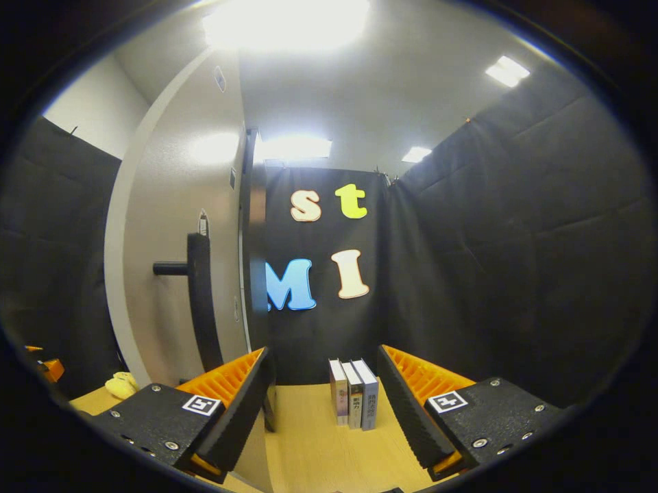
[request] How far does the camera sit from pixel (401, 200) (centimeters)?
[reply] 110.8 centimeters.
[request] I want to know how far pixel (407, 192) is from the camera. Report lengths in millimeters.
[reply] 1044 millimeters.
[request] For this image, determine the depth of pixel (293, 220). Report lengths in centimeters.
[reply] 111.1 centimeters.
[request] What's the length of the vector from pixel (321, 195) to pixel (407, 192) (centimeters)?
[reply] 45.7 centimeters.
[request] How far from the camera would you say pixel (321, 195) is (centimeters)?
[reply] 117.6 centimeters.
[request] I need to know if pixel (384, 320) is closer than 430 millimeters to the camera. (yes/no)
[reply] No.
